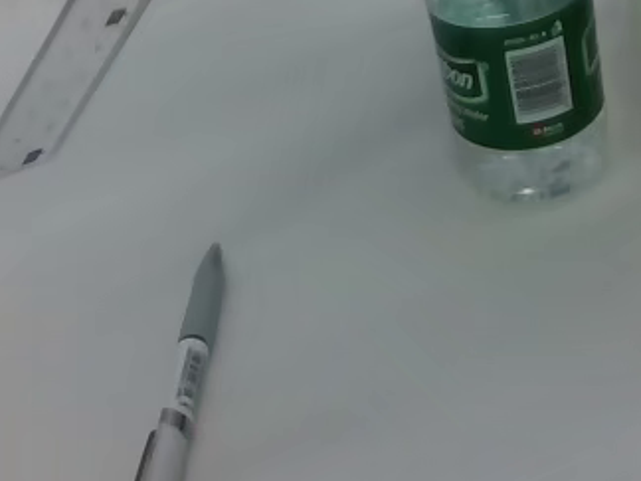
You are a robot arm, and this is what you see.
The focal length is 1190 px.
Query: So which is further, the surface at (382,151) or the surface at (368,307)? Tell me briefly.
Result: Farther: the surface at (382,151)
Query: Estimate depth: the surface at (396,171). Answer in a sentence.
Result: It's 48.8 cm away.
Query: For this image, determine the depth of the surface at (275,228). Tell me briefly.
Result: Around 47.9 cm.
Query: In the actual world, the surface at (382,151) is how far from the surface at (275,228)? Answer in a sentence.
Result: It comes to 5.9 cm.
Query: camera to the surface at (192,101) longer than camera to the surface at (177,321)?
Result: yes
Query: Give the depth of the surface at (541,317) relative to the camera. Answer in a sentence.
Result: It's roughly 40.6 cm from the lens.
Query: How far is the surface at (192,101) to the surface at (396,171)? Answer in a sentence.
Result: I get 12.9 cm.
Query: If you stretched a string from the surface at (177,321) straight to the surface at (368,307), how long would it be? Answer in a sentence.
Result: I get 7.3 cm.
